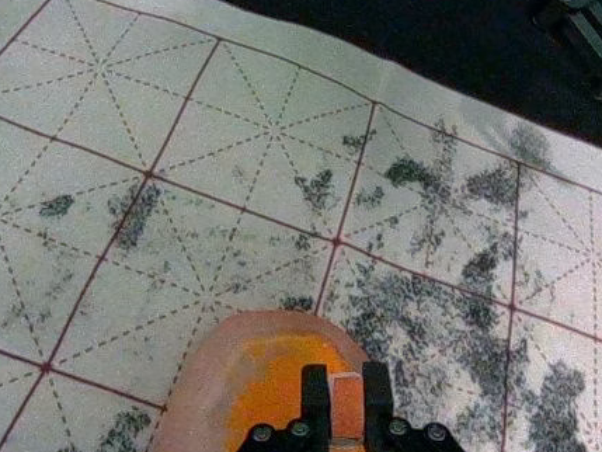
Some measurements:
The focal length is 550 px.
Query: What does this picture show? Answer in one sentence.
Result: It shows a gripper's black jaws over a smudged, gridded sheet with a rounded pinkish and orange object on it.
Query: Guess how far the point at [584, 230] is from the lens. [cm] A rough figure will do.
Result: 32 centimetres
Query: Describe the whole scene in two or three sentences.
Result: A pale sheet printed with a grid of reddish lines and dashed guide lines lies over a dark surface, and it is covered with patchy dark smudges. At the bottom, a rounded pinkish object with a bright orange area sits on the sheet. The black jaws of a gripper reach in at the bottom edge, in front of the orange area.
Query: Where along the depth axis is the orange ink at [270, 389], counting from the camera in cm? A rough figure will do.
Result: 23 centimetres
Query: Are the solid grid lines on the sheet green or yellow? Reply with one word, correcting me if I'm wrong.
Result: Red
